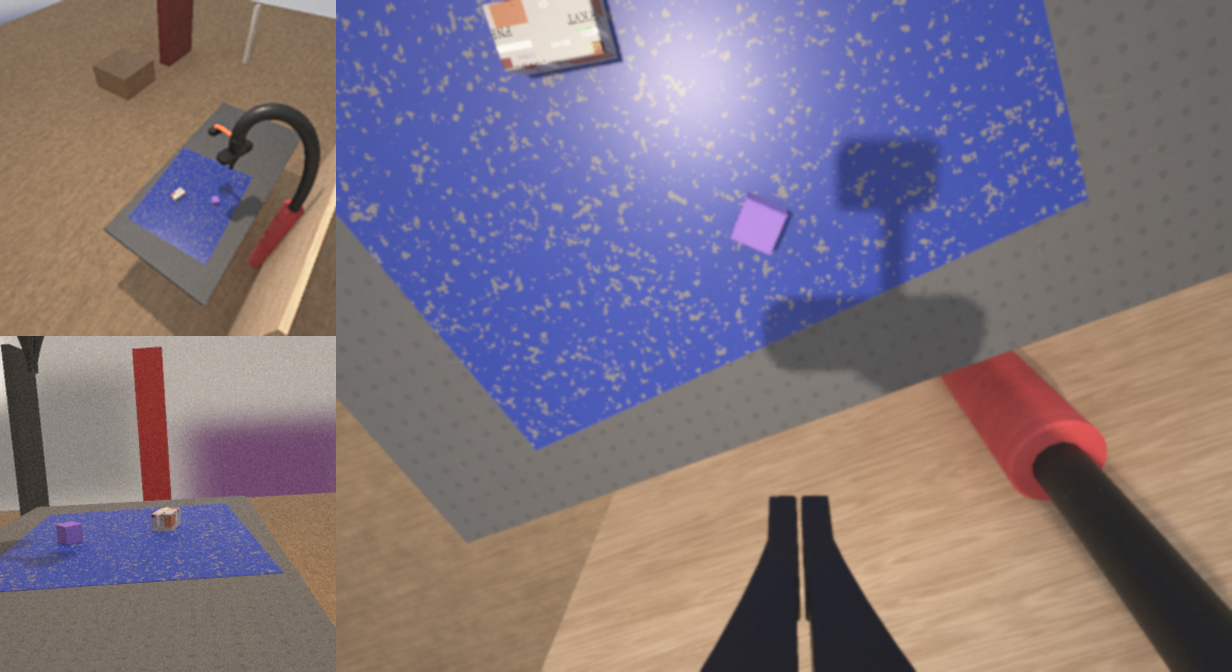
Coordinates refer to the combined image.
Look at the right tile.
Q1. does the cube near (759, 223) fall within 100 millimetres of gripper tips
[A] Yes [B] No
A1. B

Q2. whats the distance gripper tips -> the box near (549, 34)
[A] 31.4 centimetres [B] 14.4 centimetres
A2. A

